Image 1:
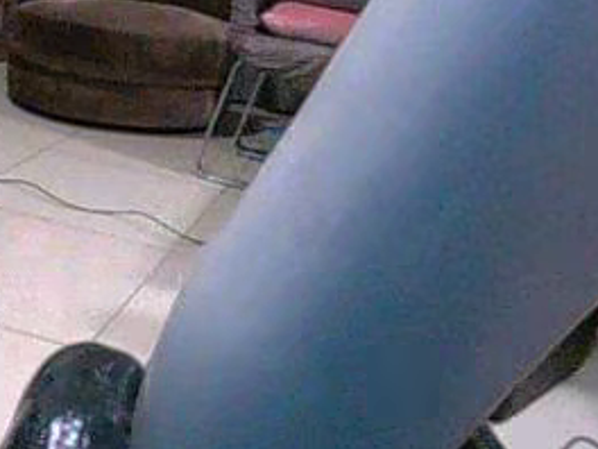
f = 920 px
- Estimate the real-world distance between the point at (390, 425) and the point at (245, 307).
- 1.2 centimeters.
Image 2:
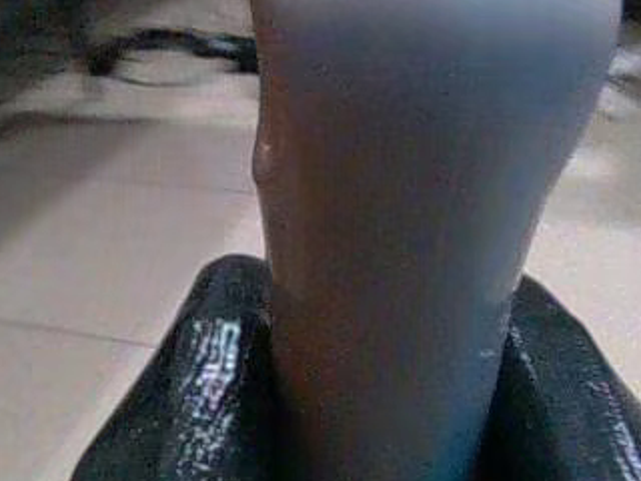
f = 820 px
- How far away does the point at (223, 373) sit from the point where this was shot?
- 6.3 centimeters.
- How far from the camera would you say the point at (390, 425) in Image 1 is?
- 6.1 centimeters.
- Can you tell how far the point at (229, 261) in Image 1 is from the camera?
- 6.5 centimeters.
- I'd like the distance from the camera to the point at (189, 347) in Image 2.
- 6.7 centimeters.
